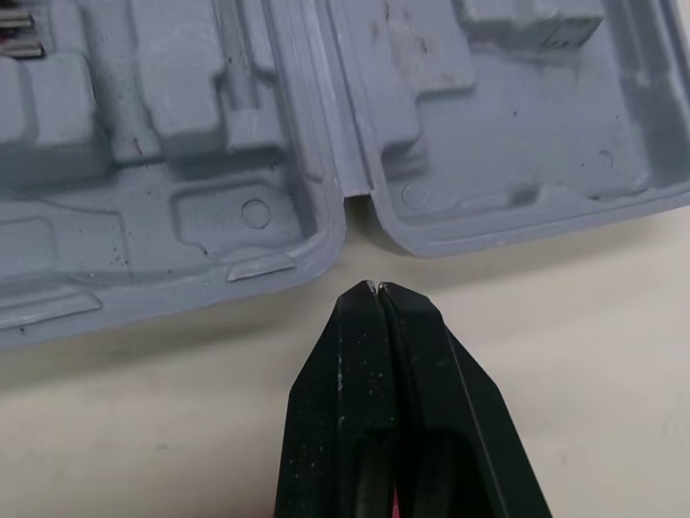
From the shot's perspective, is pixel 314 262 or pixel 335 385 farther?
pixel 314 262

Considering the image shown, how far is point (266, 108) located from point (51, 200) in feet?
0.190

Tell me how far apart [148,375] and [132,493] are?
2.9 cm

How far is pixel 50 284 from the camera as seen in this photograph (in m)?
0.098

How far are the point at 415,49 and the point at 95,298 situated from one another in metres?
0.110

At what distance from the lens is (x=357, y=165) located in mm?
108

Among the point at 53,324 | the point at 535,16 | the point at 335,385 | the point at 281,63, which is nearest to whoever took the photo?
the point at 335,385

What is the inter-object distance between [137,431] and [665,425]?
0.172 meters

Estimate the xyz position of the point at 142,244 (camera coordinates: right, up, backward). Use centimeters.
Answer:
(-5.1, 0.4, -10.5)

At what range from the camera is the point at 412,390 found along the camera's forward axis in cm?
6.2

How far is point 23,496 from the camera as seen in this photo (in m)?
0.100

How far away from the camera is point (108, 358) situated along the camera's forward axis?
105 millimetres

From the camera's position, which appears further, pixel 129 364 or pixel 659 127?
pixel 659 127

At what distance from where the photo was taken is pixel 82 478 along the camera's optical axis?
0.337ft

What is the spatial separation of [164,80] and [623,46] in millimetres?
157

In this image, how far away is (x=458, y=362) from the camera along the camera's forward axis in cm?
6.7

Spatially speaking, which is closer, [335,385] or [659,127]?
[335,385]

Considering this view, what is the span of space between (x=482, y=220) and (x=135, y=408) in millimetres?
106

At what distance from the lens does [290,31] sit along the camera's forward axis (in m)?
0.112

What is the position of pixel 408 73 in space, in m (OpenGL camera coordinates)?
(0.019, 0.056, -0.125)

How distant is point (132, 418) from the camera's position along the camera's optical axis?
107mm

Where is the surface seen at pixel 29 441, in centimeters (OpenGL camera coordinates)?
(-7.6, -4.4, -10.1)

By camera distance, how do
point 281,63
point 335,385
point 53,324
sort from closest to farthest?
point 335,385, point 53,324, point 281,63
